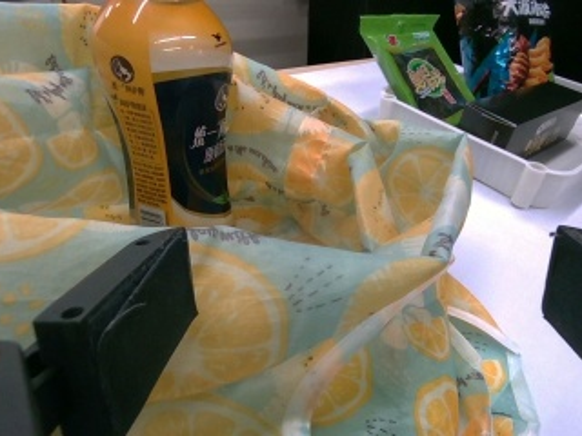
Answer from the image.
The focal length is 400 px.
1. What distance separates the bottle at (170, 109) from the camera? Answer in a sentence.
The distance between the lens and the bottle at (170, 109) is 181 mm.
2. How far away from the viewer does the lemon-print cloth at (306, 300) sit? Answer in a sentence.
By my estimate, the lemon-print cloth at (306, 300) is 110 mm from the camera.
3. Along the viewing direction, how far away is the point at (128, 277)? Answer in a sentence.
Looking through the camera, the point at (128, 277) is about 69 mm away.
